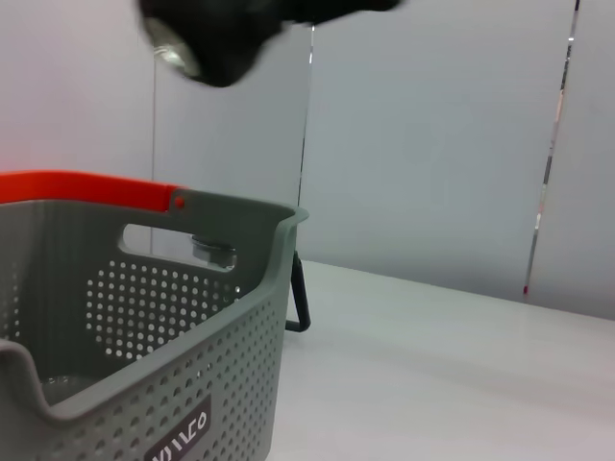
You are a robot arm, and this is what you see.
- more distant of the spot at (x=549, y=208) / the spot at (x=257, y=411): the spot at (x=549, y=208)
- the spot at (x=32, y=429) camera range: 7.8 inches
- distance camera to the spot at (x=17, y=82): 19.0 inches
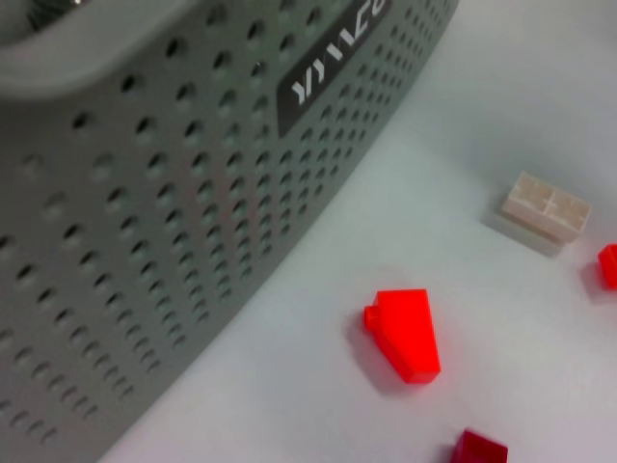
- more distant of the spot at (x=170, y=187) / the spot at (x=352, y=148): the spot at (x=352, y=148)
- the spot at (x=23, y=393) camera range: 4.8 inches
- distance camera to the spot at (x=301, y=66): 5.5 inches
